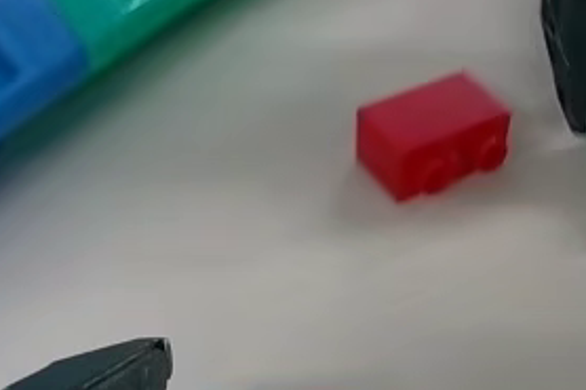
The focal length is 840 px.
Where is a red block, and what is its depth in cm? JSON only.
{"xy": [424, 138], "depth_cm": 19.3}
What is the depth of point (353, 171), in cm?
20.3
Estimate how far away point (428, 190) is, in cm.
19.8
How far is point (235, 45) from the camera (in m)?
0.234
